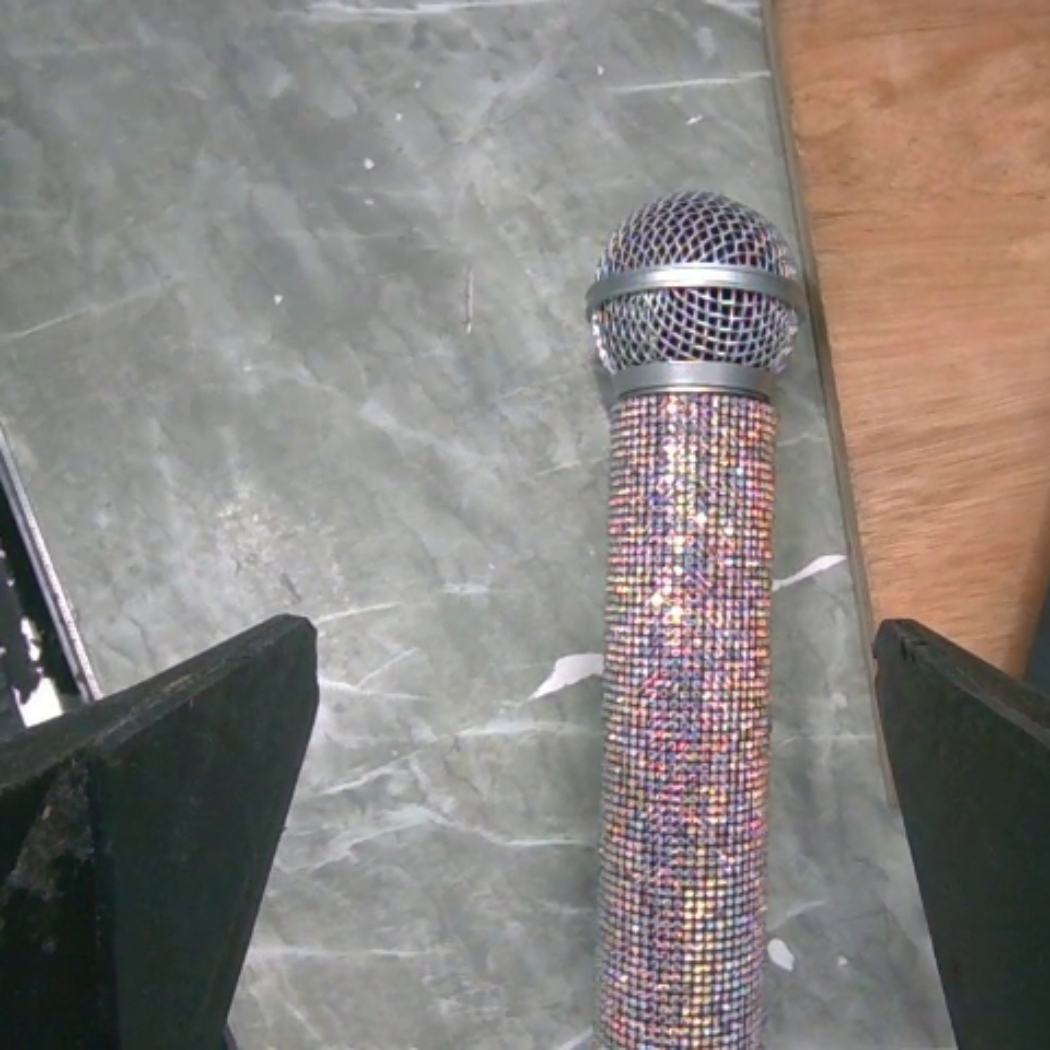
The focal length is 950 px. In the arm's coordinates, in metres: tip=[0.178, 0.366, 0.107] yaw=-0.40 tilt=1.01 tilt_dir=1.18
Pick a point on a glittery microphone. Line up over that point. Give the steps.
Glittery microphone: at (690, 657)
Going straight down, the gripper lands at: (606, 643)
Error right in the image ≈ 0.018 m
Error up in the image ≈ -0.003 m
Image right, in the arm's axes = (cos(yaw), sin(yaw)) = (cos(-0.40), sin(-0.40)) = (0.921, -0.389)
Image up, in the arm's axes = (-sin(yaw), cos(yaw)) = (0.389, 0.921)
Move = error right × image right + error up × image up = 0.018 × (0.921, -0.389) + (-0.003) × (0.389, 0.921) = (0.015, -0.010) m
Target = tip + move = (0.178, 0.366) + (0.015, -0.010) = (0.193, 0.356) m
Length of the move = √(0.015² + (-0.010)²) = 0.018 m
Lined up to begin with (within 0.02 m)? 0.018 < 0.02, so yes
